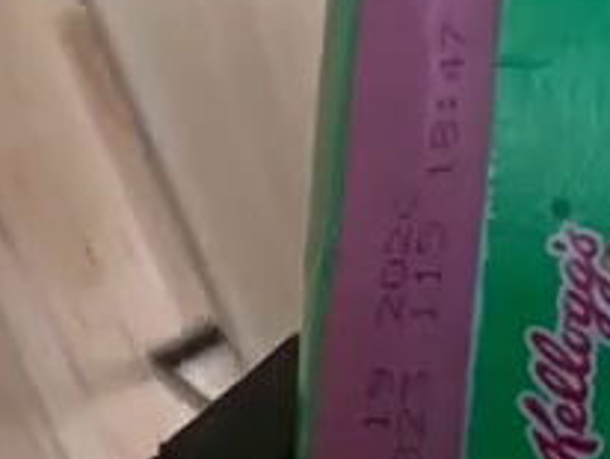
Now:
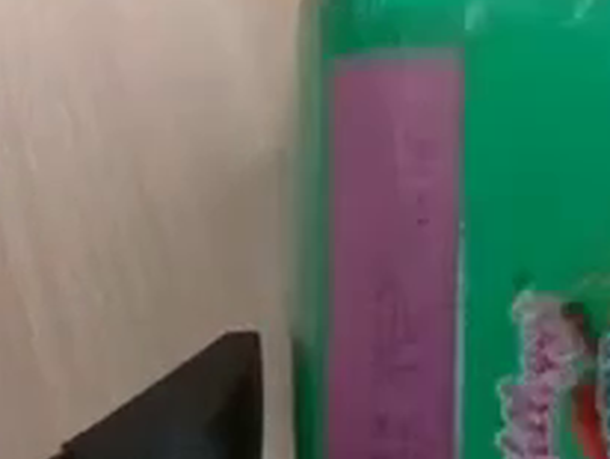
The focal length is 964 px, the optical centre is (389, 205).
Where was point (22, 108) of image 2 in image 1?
[292, 42]
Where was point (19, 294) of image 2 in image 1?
hidden
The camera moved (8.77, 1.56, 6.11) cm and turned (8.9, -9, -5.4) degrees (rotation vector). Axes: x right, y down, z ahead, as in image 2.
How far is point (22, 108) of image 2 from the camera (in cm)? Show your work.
Match in image 1: (292, 42)
Lens distortion: small
Without the rotation = (292, 42) rotated by (-8.9, 9, 5.4) degrees = (453, 192)
Disparity in x = 453 - 22 = 431 px
Pixels from centre = 453 - 389 = 64 px
Depth = (focal length * move right - pixels from centre * move ahead) / disparity = (964 * 8.77 - 64 * 6.11) / 431 = (8454.28 - 391.04) / 431 = 8063.24 / 431 = 18.7 cm
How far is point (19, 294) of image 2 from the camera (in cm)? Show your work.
Match in image 1: hidden, so can't triangulate
Estimated depth ≈ 18.4 cm
